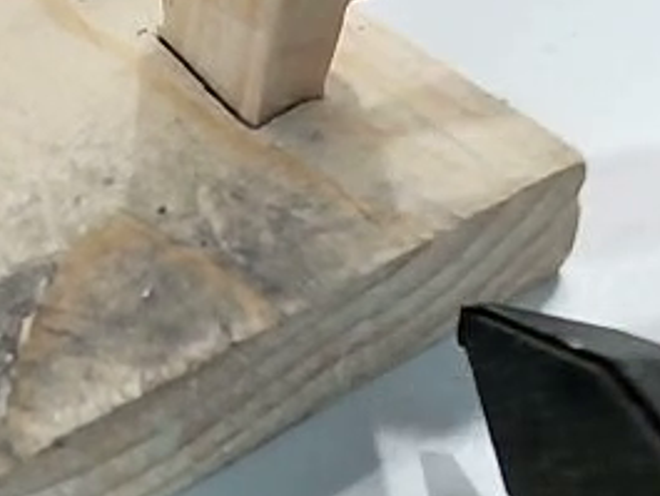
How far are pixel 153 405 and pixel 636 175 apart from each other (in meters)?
0.104

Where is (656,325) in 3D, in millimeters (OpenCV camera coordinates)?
(50, 12, 129)

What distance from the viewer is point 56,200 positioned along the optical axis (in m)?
0.109

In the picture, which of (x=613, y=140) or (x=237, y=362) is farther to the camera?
(x=613, y=140)

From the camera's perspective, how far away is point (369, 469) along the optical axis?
0.113 m

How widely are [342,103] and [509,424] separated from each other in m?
0.057

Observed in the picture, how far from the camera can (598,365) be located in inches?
2.96

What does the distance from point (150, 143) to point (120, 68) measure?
0.074ft

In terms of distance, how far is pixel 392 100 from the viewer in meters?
0.122

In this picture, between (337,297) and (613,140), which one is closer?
(337,297)

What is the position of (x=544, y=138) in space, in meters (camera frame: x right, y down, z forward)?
(0.030, -0.016, 0.117)

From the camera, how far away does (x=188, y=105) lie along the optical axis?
0.401ft

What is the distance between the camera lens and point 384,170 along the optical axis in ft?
0.370

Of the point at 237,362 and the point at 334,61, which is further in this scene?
the point at 334,61

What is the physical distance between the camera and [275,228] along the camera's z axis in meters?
0.105

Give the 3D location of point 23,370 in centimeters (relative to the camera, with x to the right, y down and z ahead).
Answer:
(-3.8, 1.5, 8.9)

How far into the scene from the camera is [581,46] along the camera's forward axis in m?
0.178

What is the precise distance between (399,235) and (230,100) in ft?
0.118

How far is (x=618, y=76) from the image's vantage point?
171 mm

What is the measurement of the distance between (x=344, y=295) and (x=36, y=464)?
46mm

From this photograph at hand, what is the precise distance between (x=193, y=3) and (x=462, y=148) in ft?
0.165
